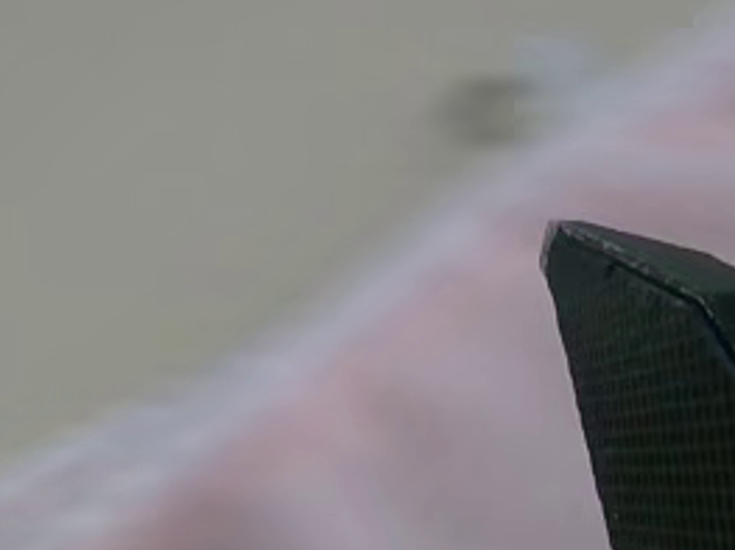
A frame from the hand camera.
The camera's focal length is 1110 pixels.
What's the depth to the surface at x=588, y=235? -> About 103 millimetres.
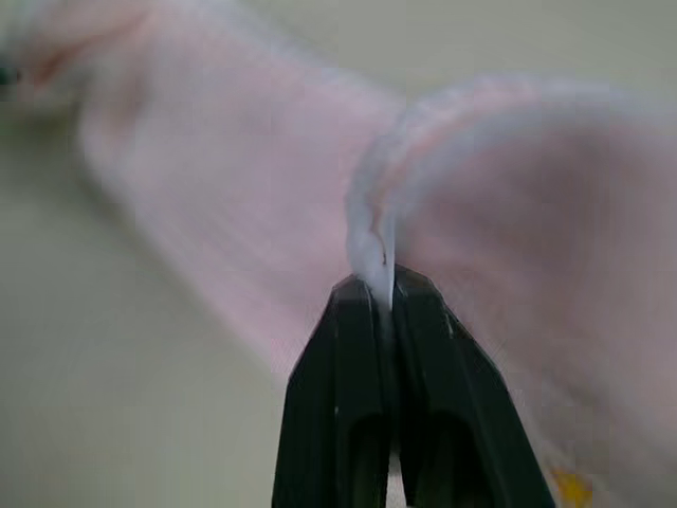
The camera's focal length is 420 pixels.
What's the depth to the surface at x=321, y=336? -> About 72 millimetres.
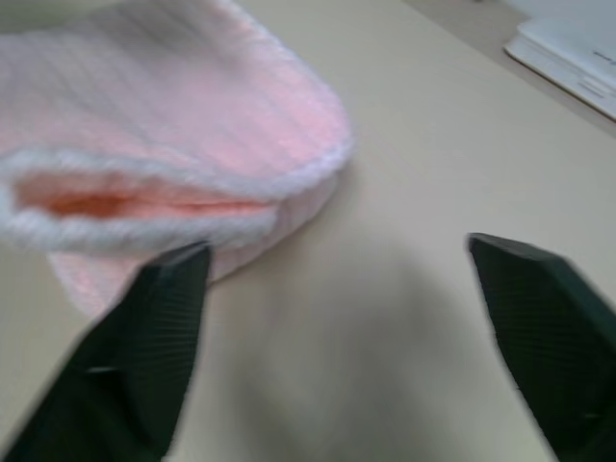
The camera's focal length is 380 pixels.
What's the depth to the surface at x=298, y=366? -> About 140 millimetres.
